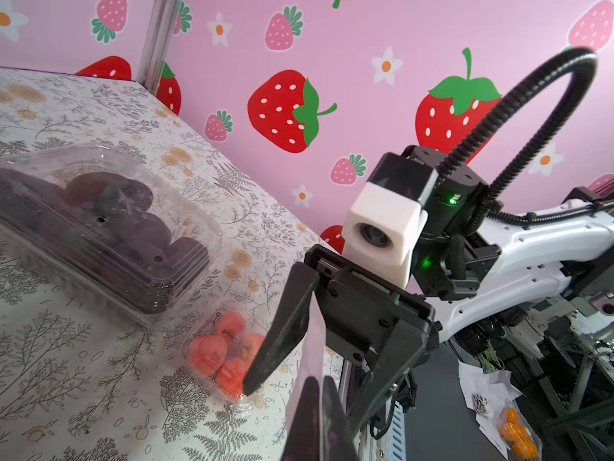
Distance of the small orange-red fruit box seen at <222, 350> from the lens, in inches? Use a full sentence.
The range from the camera to the small orange-red fruit box seen at <222, 350> is 11.2 in.
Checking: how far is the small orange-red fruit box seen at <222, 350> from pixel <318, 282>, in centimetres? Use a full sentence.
The 3D distance between the small orange-red fruit box seen at <222, 350> and pixel <318, 282> comes to 17.1 cm.
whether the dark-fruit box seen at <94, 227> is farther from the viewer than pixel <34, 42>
no
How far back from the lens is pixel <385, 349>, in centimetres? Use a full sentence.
The distance from the camera to pixel <385, 349> is 15.2 cm.
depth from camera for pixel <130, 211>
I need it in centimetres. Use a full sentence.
The camera is separated from pixel <130, 211> by 28.5 cm.
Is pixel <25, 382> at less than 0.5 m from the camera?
yes
